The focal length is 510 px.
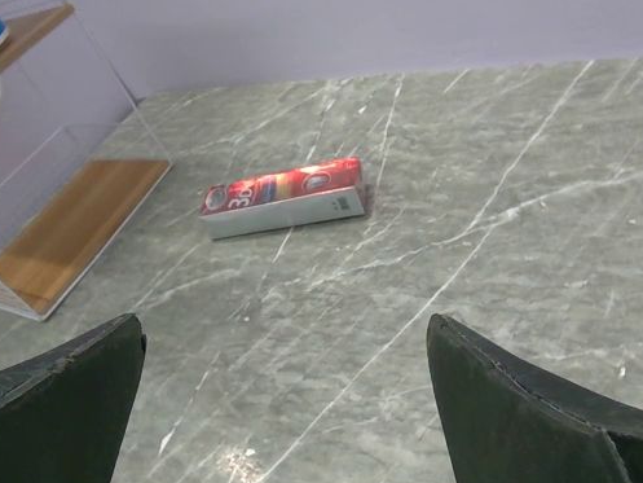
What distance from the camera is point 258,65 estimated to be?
2.837ft

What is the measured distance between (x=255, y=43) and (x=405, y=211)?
0.451 metres

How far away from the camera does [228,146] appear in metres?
0.769

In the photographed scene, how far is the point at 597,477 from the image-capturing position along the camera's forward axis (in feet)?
0.206

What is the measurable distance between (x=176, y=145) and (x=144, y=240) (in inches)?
8.61

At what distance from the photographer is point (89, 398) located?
109mm

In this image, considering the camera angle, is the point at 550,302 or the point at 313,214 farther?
the point at 313,214

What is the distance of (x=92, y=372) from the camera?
111 mm

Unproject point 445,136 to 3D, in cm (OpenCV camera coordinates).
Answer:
(14.9, -12.6, 62.3)

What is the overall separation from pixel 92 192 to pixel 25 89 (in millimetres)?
216

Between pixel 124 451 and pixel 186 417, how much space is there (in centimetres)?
6.5

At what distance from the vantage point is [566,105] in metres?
0.595

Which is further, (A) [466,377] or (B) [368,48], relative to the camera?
(B) [368,48]

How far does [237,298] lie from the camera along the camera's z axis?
1.777 feet

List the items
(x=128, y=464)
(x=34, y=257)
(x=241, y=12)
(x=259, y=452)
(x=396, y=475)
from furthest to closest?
(x=241, y=12), (x=34, y=257), (x=128, y=464), (x=259, y=452), (x=396, y=475)

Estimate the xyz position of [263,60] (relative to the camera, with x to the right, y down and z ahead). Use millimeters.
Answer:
(-98, -301, 855)

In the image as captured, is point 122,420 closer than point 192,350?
Yes

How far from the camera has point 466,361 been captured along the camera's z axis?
11.3 cm

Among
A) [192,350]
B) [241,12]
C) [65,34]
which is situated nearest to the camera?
[192,350]

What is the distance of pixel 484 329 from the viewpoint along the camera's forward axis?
428 millimetres

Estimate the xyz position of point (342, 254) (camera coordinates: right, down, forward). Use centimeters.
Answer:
(2.1, 1.4, 53.9)

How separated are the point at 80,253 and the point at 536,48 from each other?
65.6cm

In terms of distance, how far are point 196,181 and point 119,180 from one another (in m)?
0.142
